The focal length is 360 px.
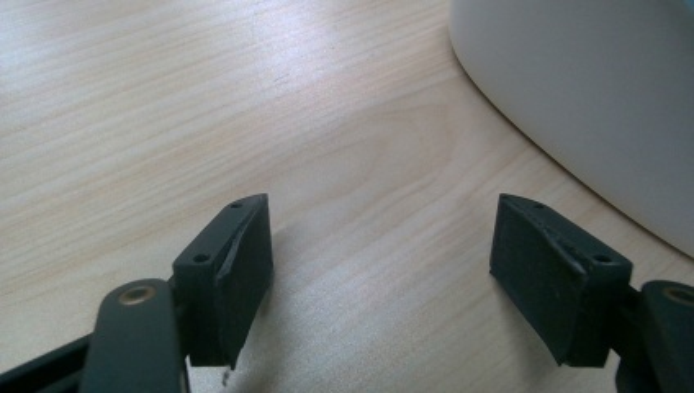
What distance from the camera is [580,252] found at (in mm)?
69

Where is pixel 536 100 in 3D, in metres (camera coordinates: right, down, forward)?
(0.070, -0.036, 0.132)

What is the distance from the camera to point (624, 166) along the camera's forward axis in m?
0.117

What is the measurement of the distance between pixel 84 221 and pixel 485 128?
6.12 inches

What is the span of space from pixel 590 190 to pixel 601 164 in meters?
0.014

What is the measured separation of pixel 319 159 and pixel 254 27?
0.287 ft

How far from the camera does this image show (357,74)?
0.161m

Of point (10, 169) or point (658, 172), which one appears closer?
point (658, 172)

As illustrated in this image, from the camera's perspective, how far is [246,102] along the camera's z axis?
152 millimetres

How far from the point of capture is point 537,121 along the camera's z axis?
0.135m

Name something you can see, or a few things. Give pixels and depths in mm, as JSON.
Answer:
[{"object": "bin", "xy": [590, 105], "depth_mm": 116}]

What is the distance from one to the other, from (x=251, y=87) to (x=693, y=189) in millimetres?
161

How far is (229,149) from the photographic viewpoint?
0.458ft

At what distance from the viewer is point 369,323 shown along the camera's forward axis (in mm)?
109

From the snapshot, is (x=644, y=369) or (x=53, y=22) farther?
(x=53, y=22)

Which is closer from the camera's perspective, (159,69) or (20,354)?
(20,354)

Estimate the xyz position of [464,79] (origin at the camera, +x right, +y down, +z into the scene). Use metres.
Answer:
(0.053, -0.053, 0.160)

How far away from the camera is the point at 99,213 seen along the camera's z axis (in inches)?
4.94
